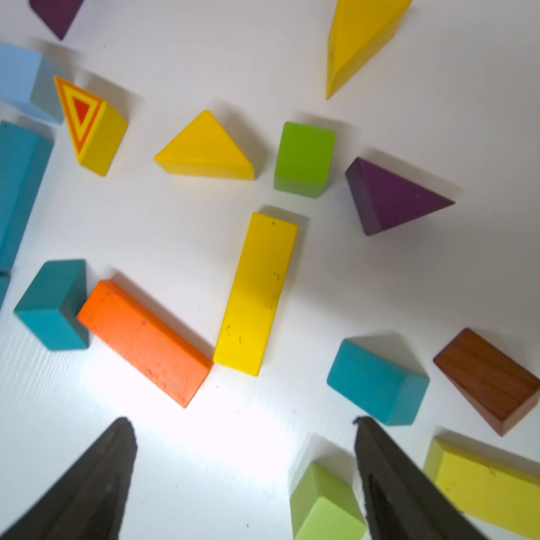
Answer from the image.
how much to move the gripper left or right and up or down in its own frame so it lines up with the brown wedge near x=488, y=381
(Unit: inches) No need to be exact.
right 6 in, down 2 in
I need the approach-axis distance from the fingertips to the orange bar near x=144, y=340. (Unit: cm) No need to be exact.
about 9 cm
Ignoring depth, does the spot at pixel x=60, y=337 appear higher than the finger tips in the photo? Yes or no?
yes
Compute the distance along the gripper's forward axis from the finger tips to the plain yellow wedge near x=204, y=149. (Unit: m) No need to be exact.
about 0.12 m
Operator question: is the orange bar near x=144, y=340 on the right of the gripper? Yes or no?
no
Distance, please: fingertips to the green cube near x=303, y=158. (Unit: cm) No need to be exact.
about 14 cm
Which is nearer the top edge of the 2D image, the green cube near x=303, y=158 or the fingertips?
the green cube near x=303, y=158
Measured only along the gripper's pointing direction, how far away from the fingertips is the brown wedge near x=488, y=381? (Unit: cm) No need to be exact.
about 7 cm
